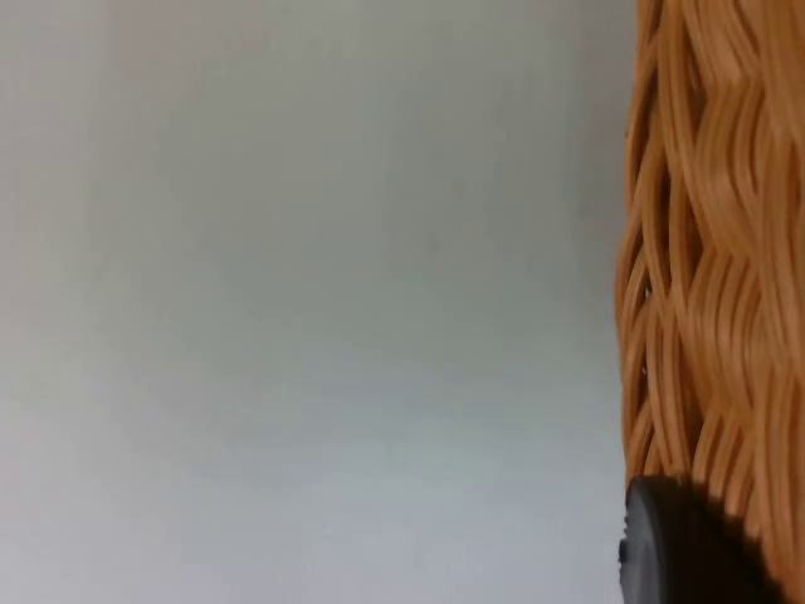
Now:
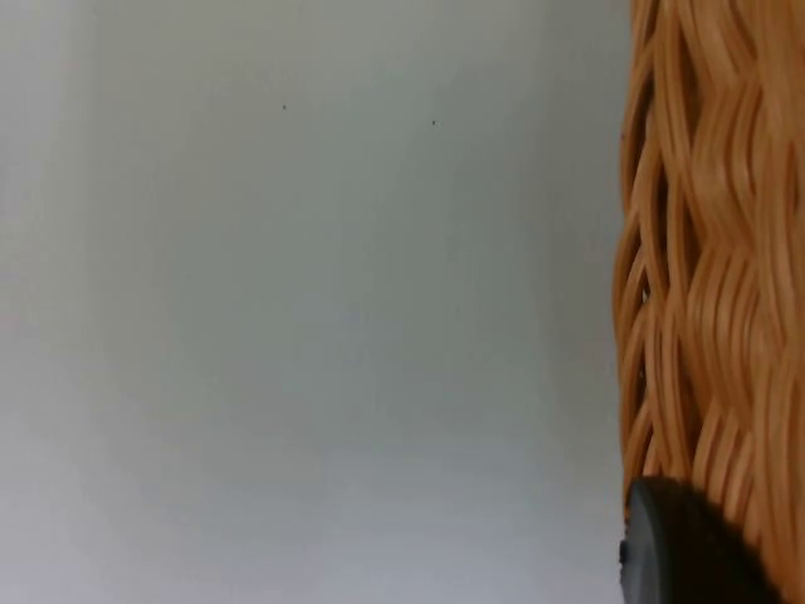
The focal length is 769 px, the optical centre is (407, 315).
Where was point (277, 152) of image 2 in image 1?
[235, 480]
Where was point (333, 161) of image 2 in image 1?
[289, 475]
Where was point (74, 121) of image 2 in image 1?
[47, 495]
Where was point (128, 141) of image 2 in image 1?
[97, 502]
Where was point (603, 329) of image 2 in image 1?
[562, 576]
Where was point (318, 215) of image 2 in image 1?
[279, 529]
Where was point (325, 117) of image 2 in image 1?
[278, 436]
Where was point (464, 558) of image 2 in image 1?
out of view
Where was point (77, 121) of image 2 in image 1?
[49, 495]
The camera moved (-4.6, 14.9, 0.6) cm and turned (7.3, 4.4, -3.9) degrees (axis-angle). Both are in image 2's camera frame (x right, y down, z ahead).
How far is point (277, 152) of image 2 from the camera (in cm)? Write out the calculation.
In image 1: (235, 480)
Lens distortion: small
Without the rotation = (235, 480) rotated by (-7.3, -4.4, 3.9) degrees = (149, 576)
Parallax in y = 576 − 152 = 424 px
Pixels from centre = 576 − 315 = 261 px
Depth = (focal length × move down − pixels from centre × move ahead) / parallax = (769 × 14.9 − 261 × 0.6) / 424 = (11458.1 − 156.6) / 424 = 11301.5 / 424 = 26.7 cm
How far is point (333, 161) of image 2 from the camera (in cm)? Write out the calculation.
In image 1: (289, 475)
Lens distortion: small
Without the rotation = (289, 475) rotated by (-7.3, -4.4, 3.9) degrees = (208, 573)
Parallax in y = 573 − 161 = 412 px
Pixels from centre = 573 − 315 = 258 px
Depth = (focal length × move down − pixels from centre × move ahead) / parallax = (769 × 14.9 − 258 × 0.6) / 412 = (11458.1 − 154.8) / 412 = 11303.3 / 412 = 27.4 cm
